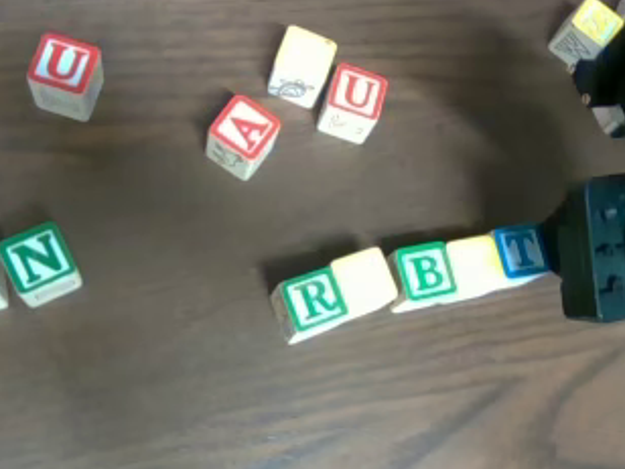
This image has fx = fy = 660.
In the real scene, the point at 90,106 and the point at 266,126 are separated by 10 centimeters, point to point.
The point at 59,449 appears at a camera distance of 32 centimeters.
The point at 90,106 appears at a camera distance of 37 centimeters.
Depth-wise, of the point at 605,313 and the point at 526,297, the nearer is the point at 605,313.
